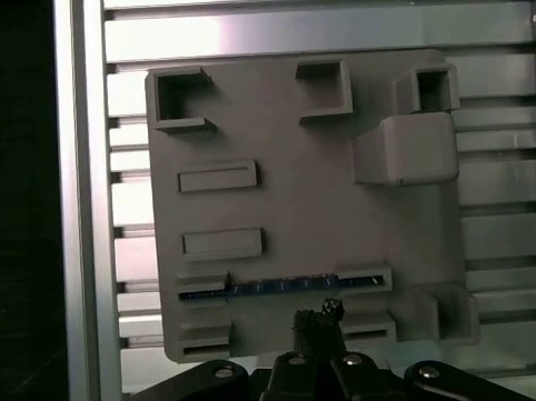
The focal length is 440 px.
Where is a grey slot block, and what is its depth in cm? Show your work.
Location: (409, 151)
Endpoints: (401, 116), (407, 184)
Apparent size = √((407 − 401)² + (184 − 116)²) = 68 px
Actual size ≈ 2.8 cm
Depth = focal length × actual size ÷ apparent size = 440 × 2.8 ÷ 68 = 18.1 cm
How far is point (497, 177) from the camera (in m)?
0.32
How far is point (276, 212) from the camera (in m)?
0.31
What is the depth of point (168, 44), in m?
0.32
